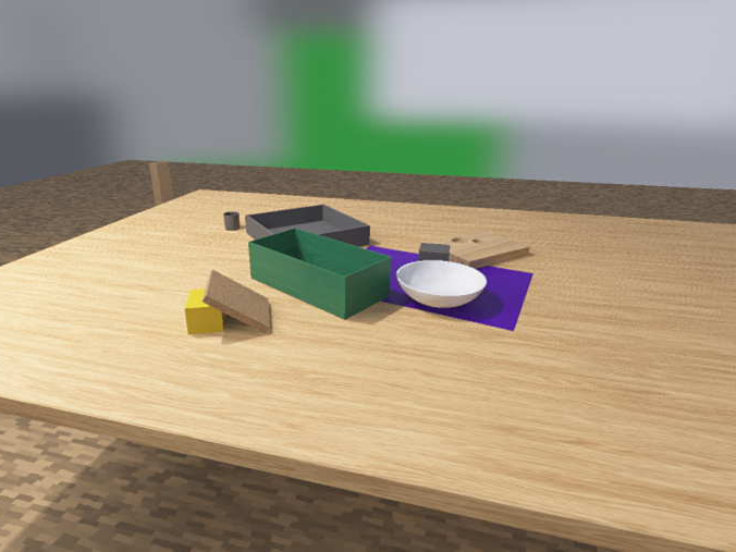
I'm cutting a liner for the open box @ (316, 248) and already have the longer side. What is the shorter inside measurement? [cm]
11.9
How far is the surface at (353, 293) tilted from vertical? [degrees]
0
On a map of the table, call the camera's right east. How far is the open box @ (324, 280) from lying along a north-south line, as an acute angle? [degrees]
51
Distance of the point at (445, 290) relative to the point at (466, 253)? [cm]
17.3
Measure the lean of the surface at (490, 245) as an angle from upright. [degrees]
90
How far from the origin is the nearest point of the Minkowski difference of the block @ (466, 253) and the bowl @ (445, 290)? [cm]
8.4
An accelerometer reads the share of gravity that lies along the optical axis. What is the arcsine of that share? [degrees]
23
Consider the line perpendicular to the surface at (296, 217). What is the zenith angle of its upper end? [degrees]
90
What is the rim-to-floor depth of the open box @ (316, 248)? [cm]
7.6
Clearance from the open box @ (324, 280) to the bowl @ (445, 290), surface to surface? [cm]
1.1
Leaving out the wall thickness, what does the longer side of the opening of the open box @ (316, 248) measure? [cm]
25.0
